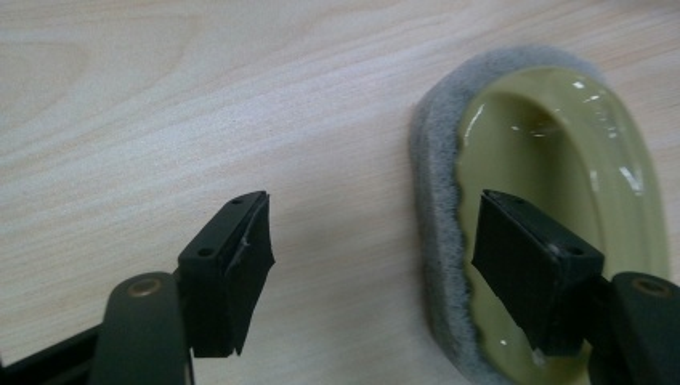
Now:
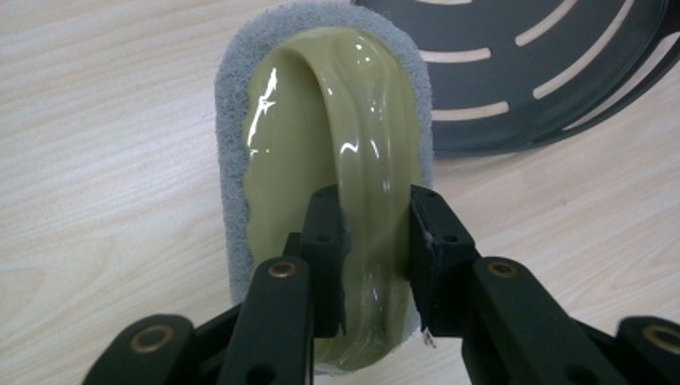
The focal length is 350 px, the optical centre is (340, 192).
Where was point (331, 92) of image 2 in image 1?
moved
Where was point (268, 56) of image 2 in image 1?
moved
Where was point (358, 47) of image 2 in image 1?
moved
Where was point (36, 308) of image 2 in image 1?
[72, 109]
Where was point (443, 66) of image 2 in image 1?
out of view
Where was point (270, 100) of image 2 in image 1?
moved
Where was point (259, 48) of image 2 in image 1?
moved
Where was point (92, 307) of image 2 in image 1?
[153, 121]
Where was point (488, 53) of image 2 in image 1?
out of view
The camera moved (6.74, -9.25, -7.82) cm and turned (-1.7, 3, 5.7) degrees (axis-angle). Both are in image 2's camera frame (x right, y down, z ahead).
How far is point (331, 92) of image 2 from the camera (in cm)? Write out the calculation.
In image 1: it moved, so can't triangulate
Estimated depth ≈ 8.8 cm
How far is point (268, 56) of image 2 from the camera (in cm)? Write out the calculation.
In image 1: it moved, so can't triangulate
Estimated depth ≈ 9.6 cm
